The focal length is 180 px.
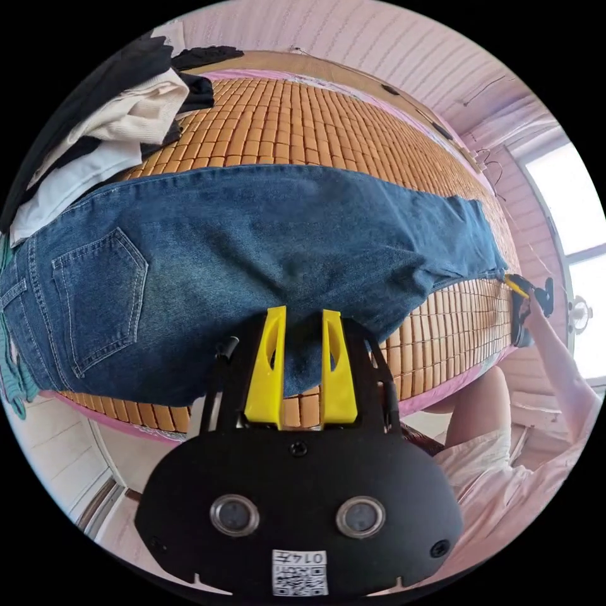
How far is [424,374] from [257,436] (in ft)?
1.155

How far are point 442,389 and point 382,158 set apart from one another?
1.937ft

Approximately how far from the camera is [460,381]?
343mm

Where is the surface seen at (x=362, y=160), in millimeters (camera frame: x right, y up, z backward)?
(129, 341, -314)

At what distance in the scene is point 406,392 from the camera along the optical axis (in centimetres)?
27.0

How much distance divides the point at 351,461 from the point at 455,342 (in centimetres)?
44.0

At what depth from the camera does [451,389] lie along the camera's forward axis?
0.337 m

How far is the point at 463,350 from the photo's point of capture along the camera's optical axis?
13.26 inches

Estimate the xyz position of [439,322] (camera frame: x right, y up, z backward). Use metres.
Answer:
(0.279, -0.029, -0.312)

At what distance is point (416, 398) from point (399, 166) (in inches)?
22.20

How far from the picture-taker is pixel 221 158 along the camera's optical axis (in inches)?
8.85

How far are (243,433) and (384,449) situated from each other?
48 millimetres

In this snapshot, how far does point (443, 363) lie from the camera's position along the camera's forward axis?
308mm

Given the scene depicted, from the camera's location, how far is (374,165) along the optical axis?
32.3 cm

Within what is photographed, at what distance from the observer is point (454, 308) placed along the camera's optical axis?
1.099 ft

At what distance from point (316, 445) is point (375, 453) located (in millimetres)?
20

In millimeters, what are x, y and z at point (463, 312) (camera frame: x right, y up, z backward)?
(395, -9, -347)

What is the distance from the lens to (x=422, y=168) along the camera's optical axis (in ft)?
1.299
